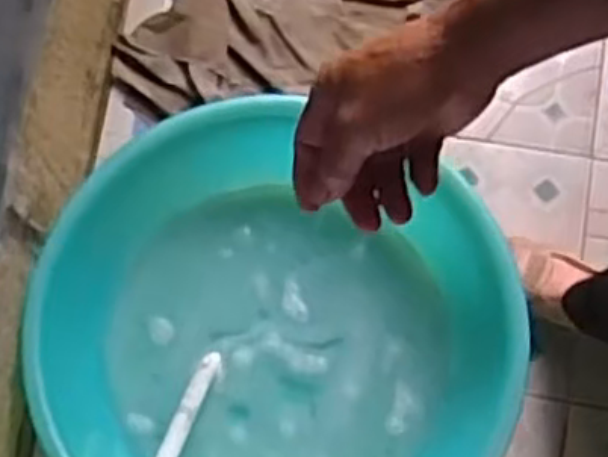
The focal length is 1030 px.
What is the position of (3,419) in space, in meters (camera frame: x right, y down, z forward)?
(-0.301, 0.192, 1.030)

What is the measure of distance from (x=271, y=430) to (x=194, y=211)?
27.0cm

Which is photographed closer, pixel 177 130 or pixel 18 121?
pixel 18 121

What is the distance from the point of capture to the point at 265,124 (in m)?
1.135

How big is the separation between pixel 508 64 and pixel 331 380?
773mm

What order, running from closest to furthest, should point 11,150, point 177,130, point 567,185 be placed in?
point 11,150 → point 177,130 → point 567,185

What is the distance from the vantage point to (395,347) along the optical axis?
1212 mm

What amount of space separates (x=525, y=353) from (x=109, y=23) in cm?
64.7

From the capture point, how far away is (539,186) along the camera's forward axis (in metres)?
1.287

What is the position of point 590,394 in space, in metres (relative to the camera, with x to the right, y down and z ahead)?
(0.338, 0.196, 1.216)

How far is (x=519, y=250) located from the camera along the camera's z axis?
1214 millimetres

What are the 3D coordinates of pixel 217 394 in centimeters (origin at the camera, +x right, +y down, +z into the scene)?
(-9.9, 18.8, 116.8)

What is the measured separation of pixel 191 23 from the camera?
4.315 ft

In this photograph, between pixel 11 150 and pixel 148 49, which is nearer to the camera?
pixel 11 150

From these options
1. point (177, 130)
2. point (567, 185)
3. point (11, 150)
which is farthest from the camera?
point (567, 185)

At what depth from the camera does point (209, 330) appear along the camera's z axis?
1222mm

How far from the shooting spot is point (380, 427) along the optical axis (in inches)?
46.67

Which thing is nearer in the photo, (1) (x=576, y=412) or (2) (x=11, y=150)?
(2) (x=11, y=150)

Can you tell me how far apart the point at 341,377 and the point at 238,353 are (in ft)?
0.405

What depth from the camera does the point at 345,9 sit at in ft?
4.338

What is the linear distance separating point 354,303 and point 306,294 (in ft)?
0.190

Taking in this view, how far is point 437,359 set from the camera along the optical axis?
1.213 m

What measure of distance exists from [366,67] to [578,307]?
75.8 cm
